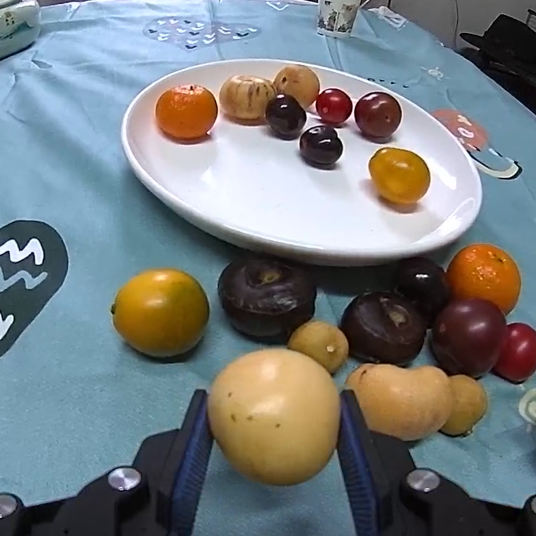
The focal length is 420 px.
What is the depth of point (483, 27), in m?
1.172
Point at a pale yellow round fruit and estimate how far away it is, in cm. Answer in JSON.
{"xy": [276, 415], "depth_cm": 10.2}
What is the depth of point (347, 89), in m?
0.356
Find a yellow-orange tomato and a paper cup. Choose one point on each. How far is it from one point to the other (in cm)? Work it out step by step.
Yellow-orange tomato: at (399, 173), depth ≈ 25.4 cm
Paper cup: at (339, 10), depth ≈ 52.3 cm
Gap in the image plane ≈ 34.7 cm
Depth gap = 52.3 - 25.4 = 26.9 cm
Straight-line distance = √(gap in the image plane² + depth gap²) = √(34.7² + 26.9²) = 43.9 cm
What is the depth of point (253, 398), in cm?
10.4
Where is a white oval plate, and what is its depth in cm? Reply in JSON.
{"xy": [272, 201], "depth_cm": 26.0}
